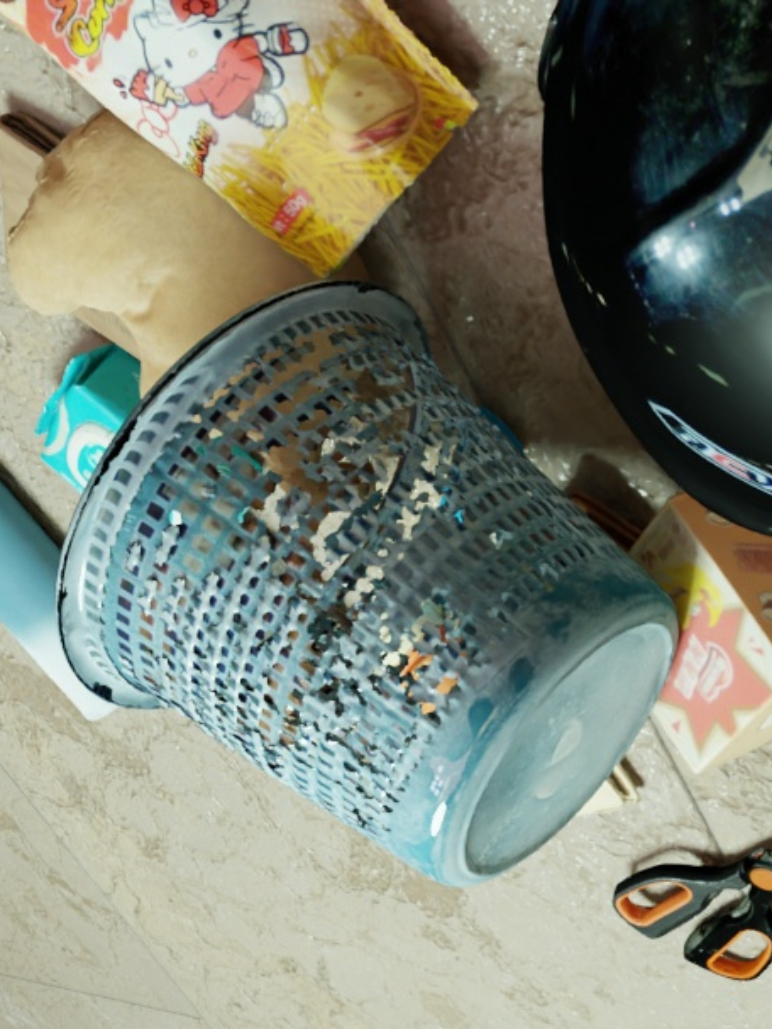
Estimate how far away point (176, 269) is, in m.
0.70
